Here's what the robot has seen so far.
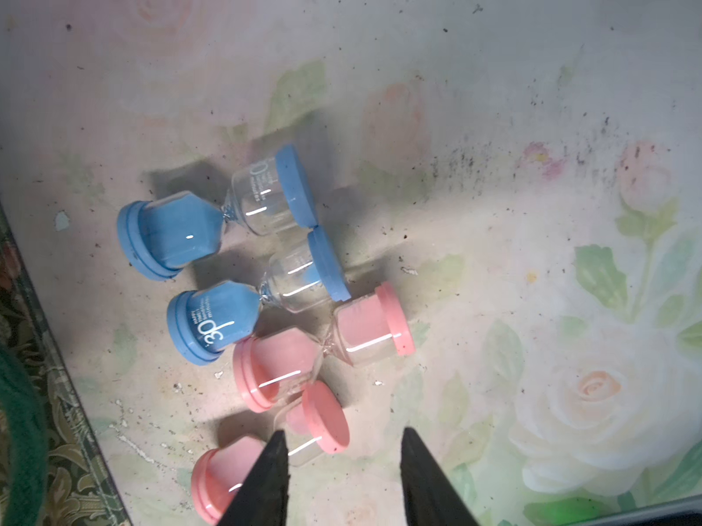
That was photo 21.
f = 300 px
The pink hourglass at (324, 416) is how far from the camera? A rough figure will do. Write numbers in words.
Eighteen centimetres
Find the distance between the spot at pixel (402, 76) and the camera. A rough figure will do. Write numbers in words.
Eighteen centimetres
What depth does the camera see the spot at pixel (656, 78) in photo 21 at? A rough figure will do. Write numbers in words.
Nineteen centimetres
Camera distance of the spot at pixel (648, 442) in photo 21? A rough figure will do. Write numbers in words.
Twenty-three centimetres
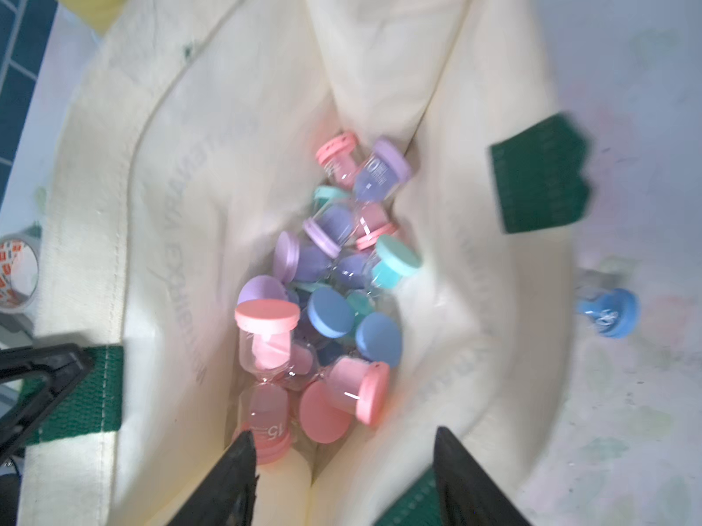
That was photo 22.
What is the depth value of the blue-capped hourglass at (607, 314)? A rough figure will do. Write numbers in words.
Twenty-eight centimetres
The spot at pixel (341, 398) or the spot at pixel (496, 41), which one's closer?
The spot at pixel (496, 41)
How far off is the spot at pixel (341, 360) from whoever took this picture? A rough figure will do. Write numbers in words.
Twenty-three centimetres
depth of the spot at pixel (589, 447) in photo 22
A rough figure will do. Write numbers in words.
Thirty centimetres
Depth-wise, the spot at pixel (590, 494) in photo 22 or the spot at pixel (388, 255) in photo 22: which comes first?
The spot at pixel (388, 255) in photo 22
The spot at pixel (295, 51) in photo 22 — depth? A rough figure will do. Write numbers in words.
Eighteen centimetres
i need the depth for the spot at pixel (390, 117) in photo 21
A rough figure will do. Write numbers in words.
Eighteen centimetres
